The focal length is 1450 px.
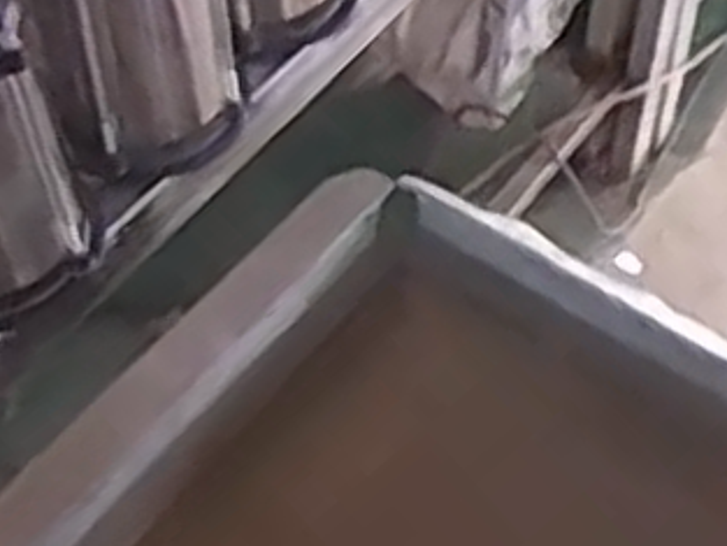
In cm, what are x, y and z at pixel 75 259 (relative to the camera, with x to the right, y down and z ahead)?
(-18.0, -0.9, 92.3)

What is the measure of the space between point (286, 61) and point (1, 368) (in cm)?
31.1

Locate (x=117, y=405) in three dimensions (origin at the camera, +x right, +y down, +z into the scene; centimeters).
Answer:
(-14.6, 7.9, 86.9)

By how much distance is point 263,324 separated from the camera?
935mm

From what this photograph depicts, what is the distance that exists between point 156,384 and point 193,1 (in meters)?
0.240

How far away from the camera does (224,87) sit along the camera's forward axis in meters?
0.979

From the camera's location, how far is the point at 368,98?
2086mm

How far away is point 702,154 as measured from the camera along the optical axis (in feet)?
6.650

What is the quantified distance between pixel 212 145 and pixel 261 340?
0.147m

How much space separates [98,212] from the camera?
97.8cm

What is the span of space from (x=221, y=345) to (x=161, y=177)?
14.1cm

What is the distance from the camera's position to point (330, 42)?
109.0cm

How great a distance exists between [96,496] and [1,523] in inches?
2.17

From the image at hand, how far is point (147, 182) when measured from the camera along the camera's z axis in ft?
3.229

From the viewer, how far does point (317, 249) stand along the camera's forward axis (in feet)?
3.133

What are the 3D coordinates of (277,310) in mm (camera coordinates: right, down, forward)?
(-55, 24, 941)

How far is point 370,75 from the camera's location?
81.44 inches

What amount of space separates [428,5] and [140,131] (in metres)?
1.029
